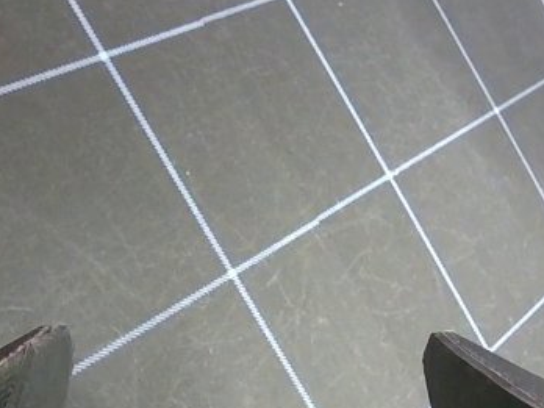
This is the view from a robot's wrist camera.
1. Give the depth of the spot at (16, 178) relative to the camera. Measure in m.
around 0.234 metres
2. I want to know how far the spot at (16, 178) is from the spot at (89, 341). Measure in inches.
around 2.7 inches
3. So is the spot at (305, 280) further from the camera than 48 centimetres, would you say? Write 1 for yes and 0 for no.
0
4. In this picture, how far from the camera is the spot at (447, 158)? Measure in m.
around 0.350 metres
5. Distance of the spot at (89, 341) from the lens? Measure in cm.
around 22.7 centimetres
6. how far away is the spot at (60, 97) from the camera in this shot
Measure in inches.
around 10.0 inches
